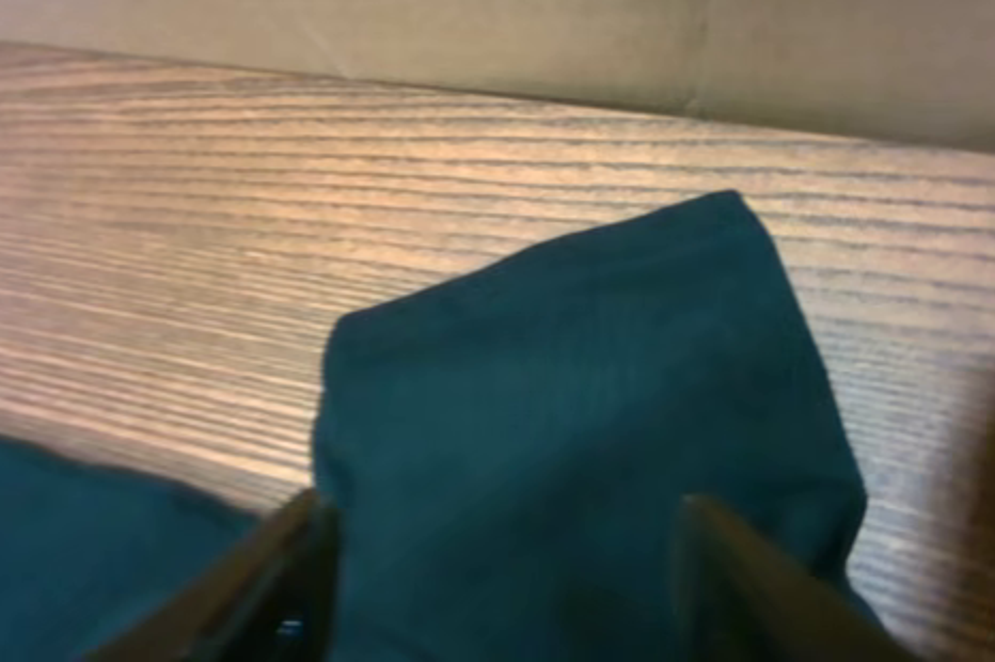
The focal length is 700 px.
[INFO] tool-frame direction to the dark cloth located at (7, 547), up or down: down
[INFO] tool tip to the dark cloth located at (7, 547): 234 mm
